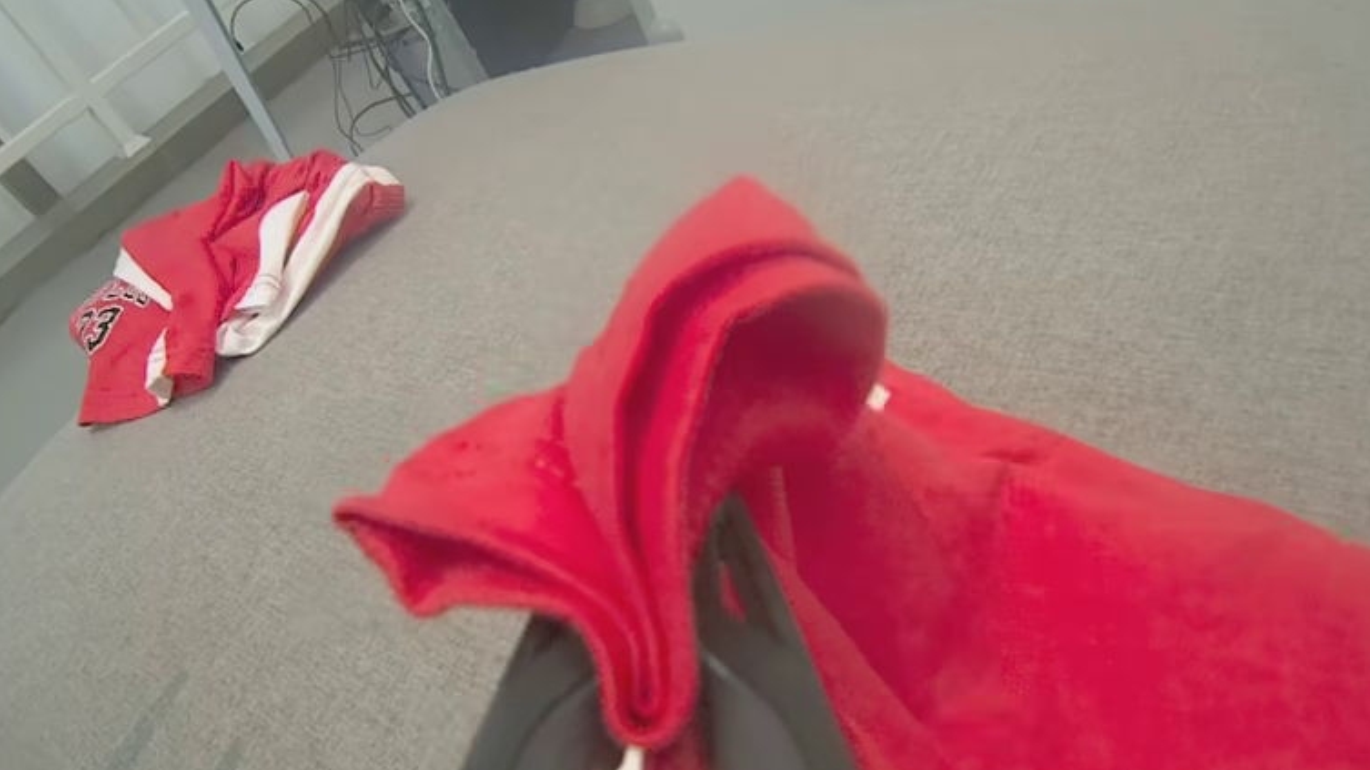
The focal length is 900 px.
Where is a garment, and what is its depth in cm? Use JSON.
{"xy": [219, 263], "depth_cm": 47.7}
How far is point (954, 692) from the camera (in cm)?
15.5
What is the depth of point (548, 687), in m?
0.074
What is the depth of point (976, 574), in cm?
16.1
